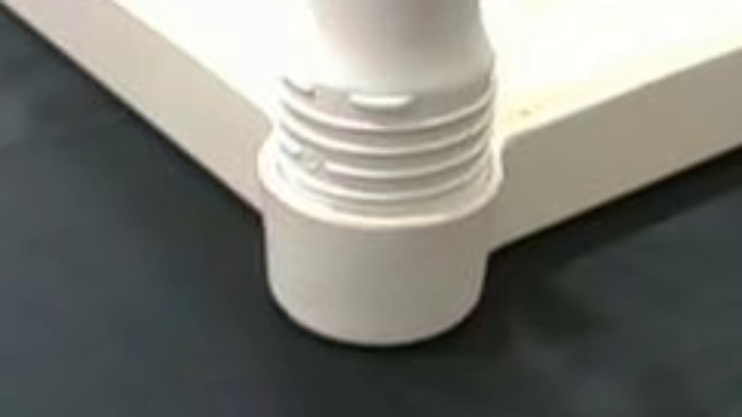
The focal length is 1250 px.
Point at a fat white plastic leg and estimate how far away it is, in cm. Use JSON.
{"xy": [381, 157], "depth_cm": 25.2}
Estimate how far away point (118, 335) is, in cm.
27.9
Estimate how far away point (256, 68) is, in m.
0.31
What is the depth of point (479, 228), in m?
0.27
